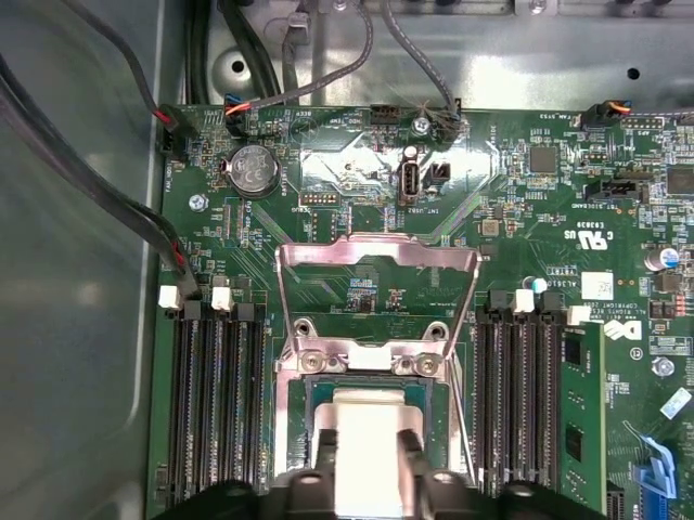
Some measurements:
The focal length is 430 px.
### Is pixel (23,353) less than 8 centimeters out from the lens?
No.

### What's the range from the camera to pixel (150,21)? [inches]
Approximately 6.9 inches.

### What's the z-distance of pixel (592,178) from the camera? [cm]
Approximately 18.1 centimeters.

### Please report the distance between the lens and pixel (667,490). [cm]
Approximately 15.7 centimeters.

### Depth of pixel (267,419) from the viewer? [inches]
Approximately 6.9 inches.

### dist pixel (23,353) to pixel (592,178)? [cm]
Approximately 21.1 centimeters.

